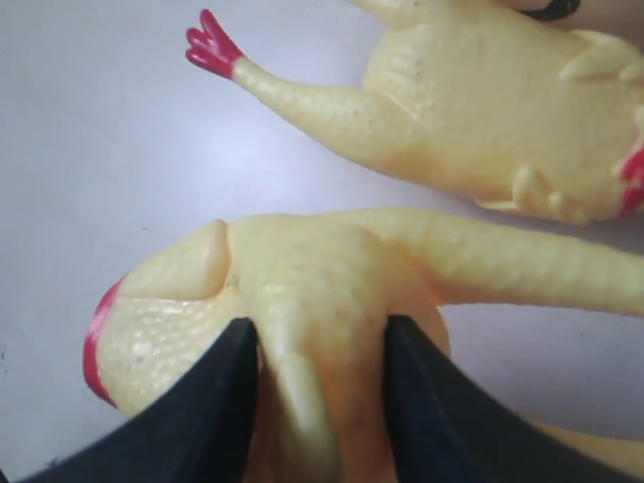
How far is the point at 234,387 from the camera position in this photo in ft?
0.30

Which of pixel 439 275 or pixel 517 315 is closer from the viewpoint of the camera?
pixel 439 275

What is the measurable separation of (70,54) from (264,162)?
9.64 inches

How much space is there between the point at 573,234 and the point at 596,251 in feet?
0.39

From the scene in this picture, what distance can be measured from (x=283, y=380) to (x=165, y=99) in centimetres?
33.0

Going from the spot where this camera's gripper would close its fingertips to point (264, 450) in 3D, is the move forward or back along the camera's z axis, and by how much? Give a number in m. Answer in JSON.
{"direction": "back", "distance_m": 0.023}

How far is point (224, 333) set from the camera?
10.6cm

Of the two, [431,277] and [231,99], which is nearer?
[431,277]

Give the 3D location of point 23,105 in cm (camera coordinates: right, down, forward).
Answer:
(-27.7, -10.8, 46.8)

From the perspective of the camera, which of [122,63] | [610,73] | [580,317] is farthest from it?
[122,63]

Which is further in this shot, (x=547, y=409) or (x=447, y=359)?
(x=547, y=409)

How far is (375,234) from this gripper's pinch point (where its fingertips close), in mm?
32

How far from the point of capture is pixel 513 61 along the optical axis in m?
0.19

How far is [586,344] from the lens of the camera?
22.7cm

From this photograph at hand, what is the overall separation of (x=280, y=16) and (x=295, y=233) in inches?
10.10

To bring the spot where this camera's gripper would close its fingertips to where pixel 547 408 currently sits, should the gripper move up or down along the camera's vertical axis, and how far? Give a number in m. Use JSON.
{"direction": "down", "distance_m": 0.054}

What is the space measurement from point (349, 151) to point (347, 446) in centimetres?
14.7

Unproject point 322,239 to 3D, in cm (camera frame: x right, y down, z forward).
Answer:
(0.1, 0.5, 11.7)

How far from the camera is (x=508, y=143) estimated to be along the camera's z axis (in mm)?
193

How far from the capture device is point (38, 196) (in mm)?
437

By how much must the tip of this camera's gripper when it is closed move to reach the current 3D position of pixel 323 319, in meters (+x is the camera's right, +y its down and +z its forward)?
(0.001, -0.012, -0.022)

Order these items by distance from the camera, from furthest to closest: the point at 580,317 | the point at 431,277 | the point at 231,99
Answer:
the point at 231,99 → the point at 580,317 → the point at 431,277

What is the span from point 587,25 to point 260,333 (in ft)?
0.61

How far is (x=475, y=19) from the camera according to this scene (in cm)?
20.1

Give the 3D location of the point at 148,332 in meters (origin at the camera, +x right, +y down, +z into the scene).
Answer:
(-0.046, 0.030, 0.133)

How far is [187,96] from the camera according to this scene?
0.37 meters

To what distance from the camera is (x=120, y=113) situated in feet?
1.32
